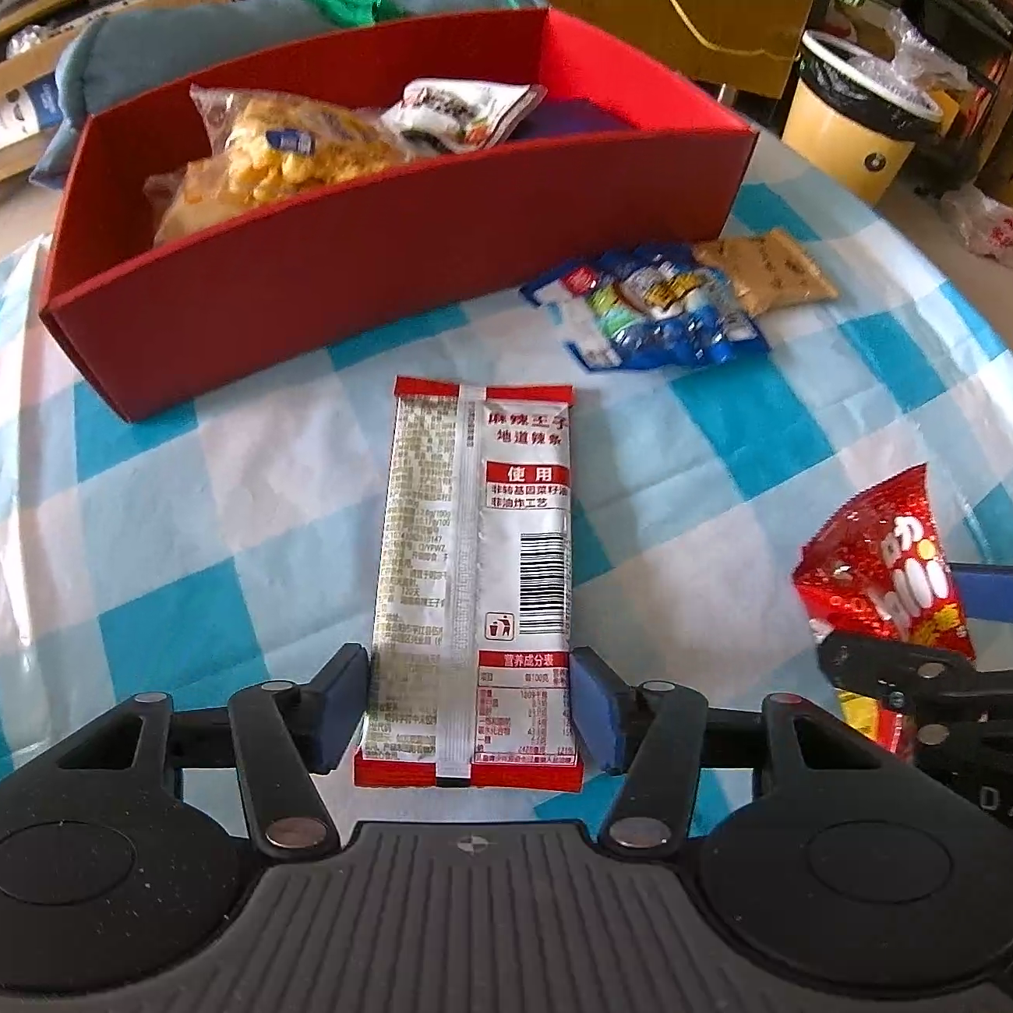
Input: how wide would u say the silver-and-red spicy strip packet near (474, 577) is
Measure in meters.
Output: Roughly 0.054 meters.
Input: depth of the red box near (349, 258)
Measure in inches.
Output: Roughly 7.2 inches.
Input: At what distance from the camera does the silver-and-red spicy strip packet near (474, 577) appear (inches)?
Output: Roughly 6.4 inches.
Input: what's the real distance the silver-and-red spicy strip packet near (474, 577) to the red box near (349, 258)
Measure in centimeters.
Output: Roughly 11.8 centimeters.
